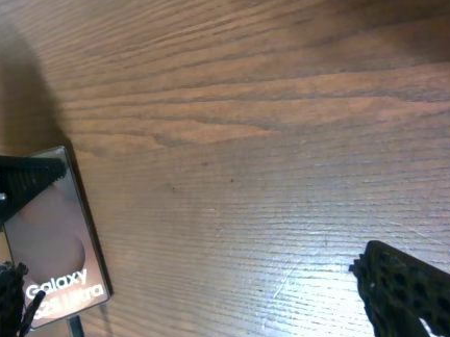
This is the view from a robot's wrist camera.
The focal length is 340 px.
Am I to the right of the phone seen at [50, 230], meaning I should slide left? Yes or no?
yes
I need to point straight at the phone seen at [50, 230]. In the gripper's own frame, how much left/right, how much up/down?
13.0 centimetres to the left and 13.5 centimetres down
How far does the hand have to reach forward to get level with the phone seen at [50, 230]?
20.7 centimetres
